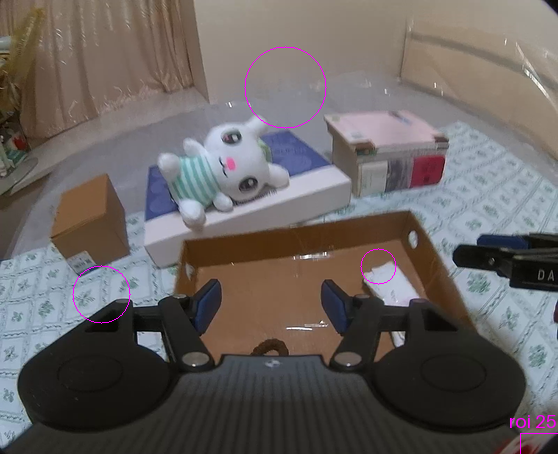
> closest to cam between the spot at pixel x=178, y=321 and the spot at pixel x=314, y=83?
the spot at pixel x=178, y=321
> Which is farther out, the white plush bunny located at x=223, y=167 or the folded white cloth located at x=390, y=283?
the white plush bunny
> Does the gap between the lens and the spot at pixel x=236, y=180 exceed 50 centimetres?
no
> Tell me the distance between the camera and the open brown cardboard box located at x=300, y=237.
36.3 centimetres
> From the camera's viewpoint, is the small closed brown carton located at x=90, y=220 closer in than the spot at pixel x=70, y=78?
yes
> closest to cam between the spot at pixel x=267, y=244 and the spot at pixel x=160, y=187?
the spot at pixel x=267, y=244
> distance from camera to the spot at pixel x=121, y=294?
35.6 centimetres
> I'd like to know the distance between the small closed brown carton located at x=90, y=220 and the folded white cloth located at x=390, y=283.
46.0 centimetres
